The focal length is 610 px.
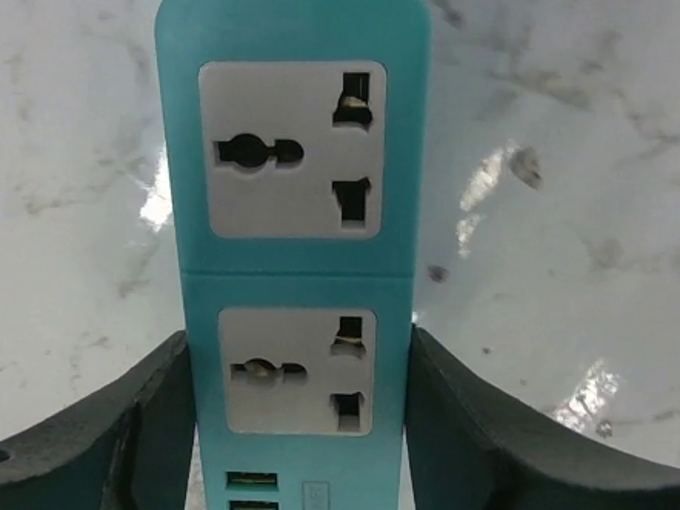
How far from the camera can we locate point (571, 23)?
0.132 m

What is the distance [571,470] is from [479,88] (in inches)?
3.70

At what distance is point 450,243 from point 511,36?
1.96 inches

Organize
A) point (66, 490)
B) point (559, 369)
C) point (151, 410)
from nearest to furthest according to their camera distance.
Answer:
point (66, 490) → point (151, 410) → point (559, 369)

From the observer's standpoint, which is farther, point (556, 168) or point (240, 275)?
point (556, 168)

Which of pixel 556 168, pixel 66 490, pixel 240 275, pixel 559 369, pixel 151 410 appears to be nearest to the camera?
pixel 66 490

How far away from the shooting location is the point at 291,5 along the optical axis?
0.103 m

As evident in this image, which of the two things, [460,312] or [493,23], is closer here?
[493,23]

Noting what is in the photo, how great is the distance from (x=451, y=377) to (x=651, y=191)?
0.244 ft

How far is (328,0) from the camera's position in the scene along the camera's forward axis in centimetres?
10.3

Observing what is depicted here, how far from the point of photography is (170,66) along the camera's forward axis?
106mm

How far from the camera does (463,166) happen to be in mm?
145

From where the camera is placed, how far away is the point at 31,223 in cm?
15.3

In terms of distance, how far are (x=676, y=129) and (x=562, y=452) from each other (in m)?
0.097

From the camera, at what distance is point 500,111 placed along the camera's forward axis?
14.0 centimetres

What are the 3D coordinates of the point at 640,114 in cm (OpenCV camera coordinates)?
(6.8, -3.2, 14.0)

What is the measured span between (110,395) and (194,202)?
39 mm

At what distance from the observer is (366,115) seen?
11.1 cm

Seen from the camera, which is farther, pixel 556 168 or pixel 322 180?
pixel 556 168

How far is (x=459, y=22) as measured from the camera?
0.133m

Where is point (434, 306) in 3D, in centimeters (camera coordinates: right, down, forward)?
(2.5, 1.4, 16.0)

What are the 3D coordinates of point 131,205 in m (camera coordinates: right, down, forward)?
(-0.053, -0.013, 0.151)

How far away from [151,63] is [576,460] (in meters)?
0.118
